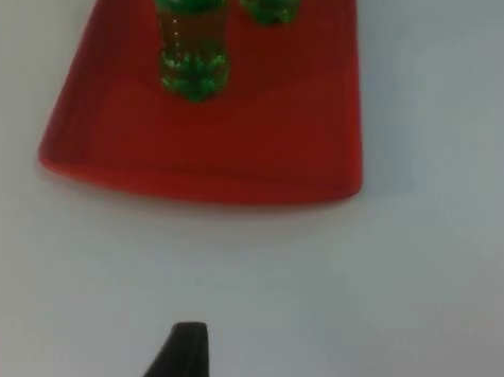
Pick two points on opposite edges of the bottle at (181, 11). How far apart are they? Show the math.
Actual span: about 5.5 cm
Edges: (157, 11), (227, 11)
Apparent span = 227 - 157 = 70 px
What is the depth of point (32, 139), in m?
0.538
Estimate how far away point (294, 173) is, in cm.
51.9
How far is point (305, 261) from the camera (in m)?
0.468
